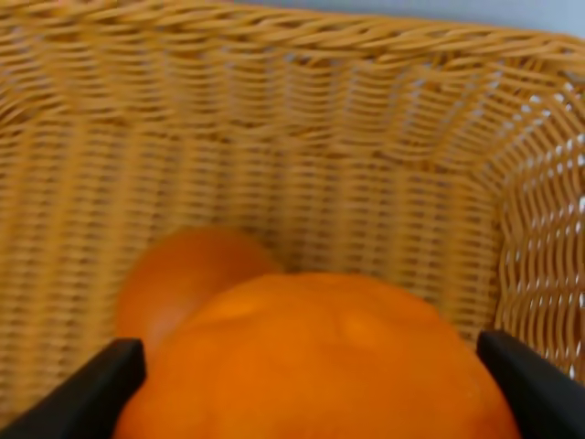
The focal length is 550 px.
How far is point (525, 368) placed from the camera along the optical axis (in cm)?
10.8

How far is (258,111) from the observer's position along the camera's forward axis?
0.250 meters

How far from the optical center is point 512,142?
0.805 ft

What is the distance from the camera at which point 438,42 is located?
0.674 feet

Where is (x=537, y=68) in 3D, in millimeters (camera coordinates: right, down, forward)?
(94, -60, 213)

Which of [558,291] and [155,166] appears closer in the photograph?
[558,291]

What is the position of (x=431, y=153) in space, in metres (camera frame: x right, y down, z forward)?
(0.067, -0.034, 0.264)

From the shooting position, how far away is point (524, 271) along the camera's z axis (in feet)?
0.795

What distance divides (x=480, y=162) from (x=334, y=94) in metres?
0.082

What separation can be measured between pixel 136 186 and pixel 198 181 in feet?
0.097

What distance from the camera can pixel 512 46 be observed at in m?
0.205

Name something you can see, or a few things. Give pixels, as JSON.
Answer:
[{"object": "orange", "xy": [320, 367]}]

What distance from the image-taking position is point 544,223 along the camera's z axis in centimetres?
23.4

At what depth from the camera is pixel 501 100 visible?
22.9 cm

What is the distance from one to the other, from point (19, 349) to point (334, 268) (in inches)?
5.68

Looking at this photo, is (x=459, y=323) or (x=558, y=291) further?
(x=459, y=323)
